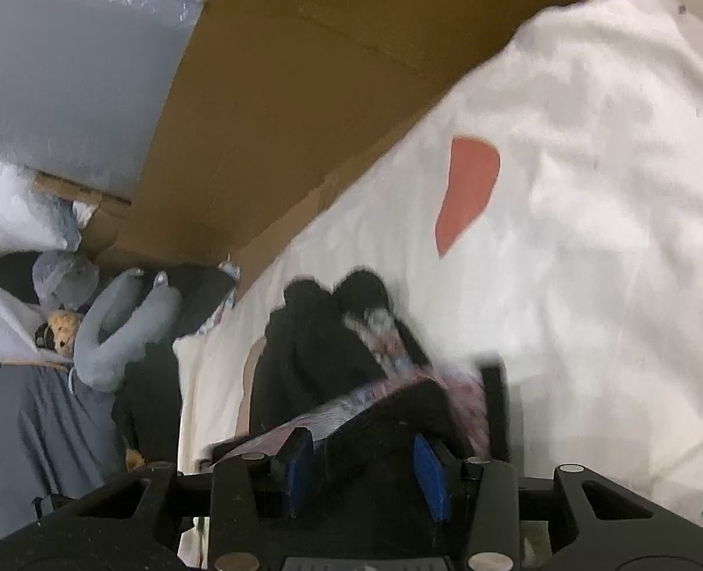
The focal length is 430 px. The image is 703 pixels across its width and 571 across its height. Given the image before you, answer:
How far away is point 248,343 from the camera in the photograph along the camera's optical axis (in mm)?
512

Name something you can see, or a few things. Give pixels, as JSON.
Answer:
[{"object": "garment", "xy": [314, 362]}, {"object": "grey plush toy", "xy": [123, 327]}]

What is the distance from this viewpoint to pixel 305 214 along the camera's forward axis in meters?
0.533

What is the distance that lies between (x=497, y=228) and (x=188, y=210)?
21.95 inches

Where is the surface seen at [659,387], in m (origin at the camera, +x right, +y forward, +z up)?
(0.111, 0.123, -0.034)

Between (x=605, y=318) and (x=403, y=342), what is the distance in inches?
4.02

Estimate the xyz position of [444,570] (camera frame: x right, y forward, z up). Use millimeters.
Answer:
(13, 50, -40)

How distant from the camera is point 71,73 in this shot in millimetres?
426

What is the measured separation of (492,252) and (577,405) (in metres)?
0.100

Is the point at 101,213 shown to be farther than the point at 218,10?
Yes

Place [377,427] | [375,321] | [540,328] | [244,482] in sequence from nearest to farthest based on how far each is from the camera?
1. [244,482]
2. [377,427]
3. [540,328]
4. [375,321]

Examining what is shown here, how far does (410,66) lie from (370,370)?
26.4cm

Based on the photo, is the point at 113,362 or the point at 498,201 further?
the point at 113,362

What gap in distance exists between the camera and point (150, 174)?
572mm

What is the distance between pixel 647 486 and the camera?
11.2cm

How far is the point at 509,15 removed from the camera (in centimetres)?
25.4

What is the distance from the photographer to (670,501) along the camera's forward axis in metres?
0.102

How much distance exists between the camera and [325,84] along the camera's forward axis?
374 millimetres
